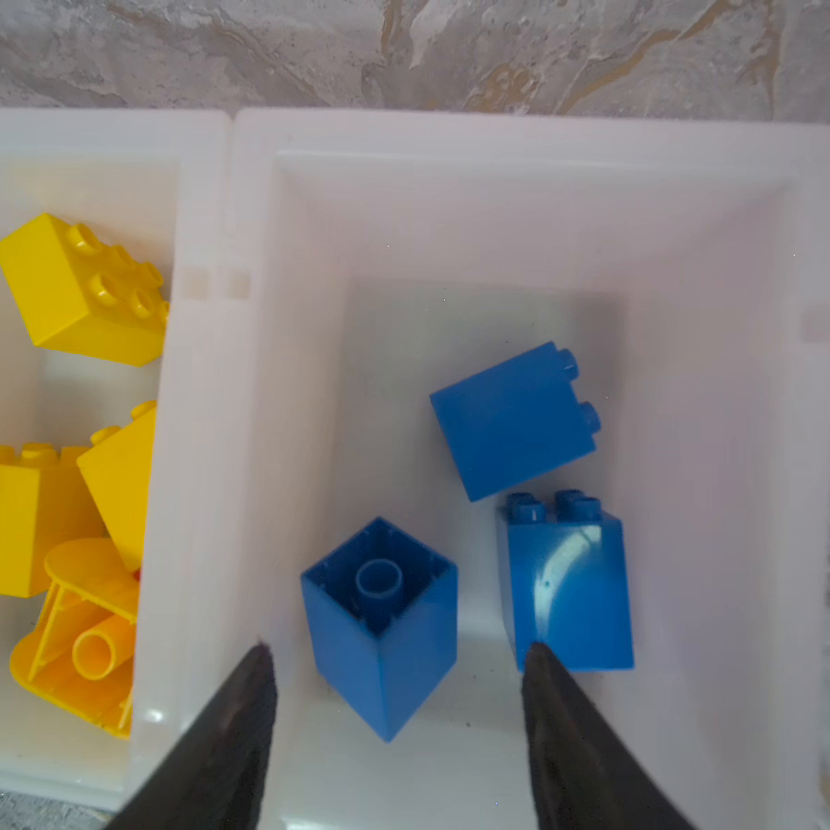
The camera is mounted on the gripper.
Excluding the object nearer the left edge of the view, which one remains, the yellow brick located at (117,462) or the small blue brick located at (518,427)? -> the small blue brick
Printing this photo line by line beginning at the top, would the yellow lego located at (89,301) start printing earlier than the small blue brick located at (518,427)? -> yes
Of right or left, which half of the picture contains the yellow brick located at (117,462)? -> left
Turn this picture upside down. Is the small blue brick located at (518,427) then on the right or left of the yellow lego located at (89,301)? -> left
Splitting the image down the middle, would the left piece hold less or more of the yellow lego located at (89,301) than the right piece? -> more
